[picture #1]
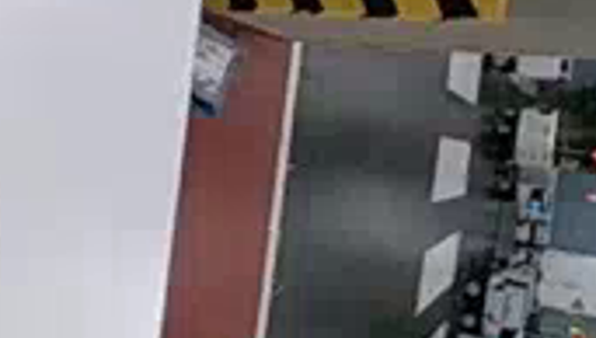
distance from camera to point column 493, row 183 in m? Around 10.62 meters
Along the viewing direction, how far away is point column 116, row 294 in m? Around 0.37 meters
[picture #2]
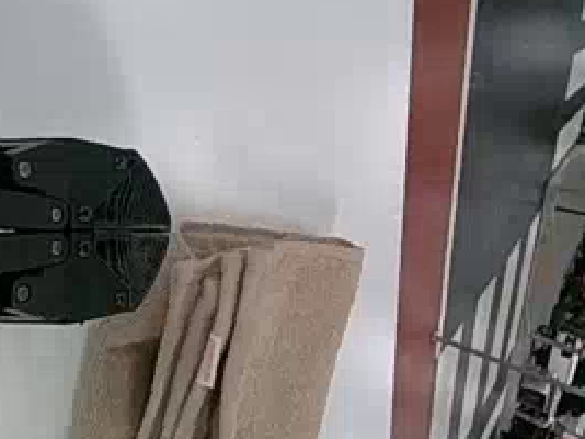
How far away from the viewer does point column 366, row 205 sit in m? Around 0.47 meters
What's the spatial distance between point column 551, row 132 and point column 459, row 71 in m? Around 3.21 meters
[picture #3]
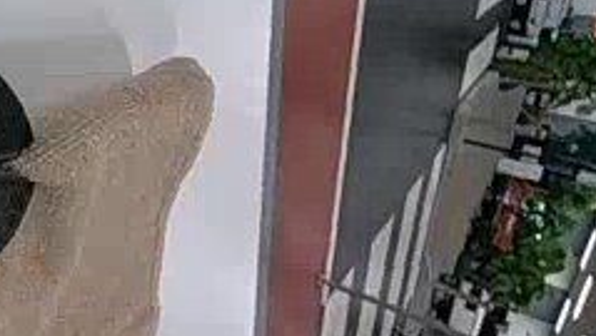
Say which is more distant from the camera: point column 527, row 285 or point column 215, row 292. Point column 527, row 285
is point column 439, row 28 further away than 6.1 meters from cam No
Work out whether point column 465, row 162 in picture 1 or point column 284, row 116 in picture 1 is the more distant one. Point column 465, row 162 in picture 1
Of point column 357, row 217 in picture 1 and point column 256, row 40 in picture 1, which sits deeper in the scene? Point column 357, row 217 in picture 1
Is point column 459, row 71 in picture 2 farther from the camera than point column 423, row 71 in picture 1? No
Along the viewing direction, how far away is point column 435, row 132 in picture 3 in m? Around 5.88 meters
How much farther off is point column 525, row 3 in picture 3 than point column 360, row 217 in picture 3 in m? Around 4.72 meters
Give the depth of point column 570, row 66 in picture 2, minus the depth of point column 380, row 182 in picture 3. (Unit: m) 0.95 meters
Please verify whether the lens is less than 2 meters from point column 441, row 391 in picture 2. No
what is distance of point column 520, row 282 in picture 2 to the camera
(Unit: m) Around 5.87 meters
